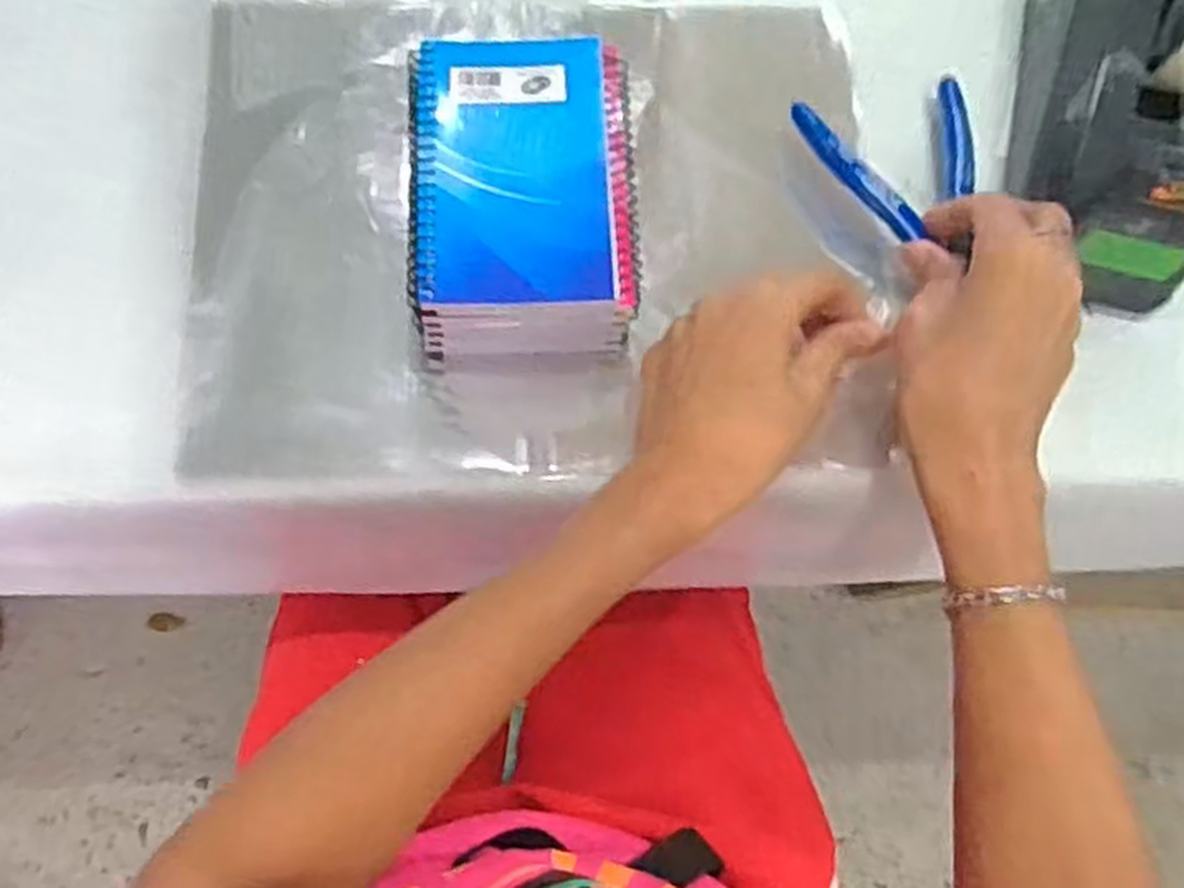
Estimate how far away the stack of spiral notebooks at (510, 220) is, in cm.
44.7
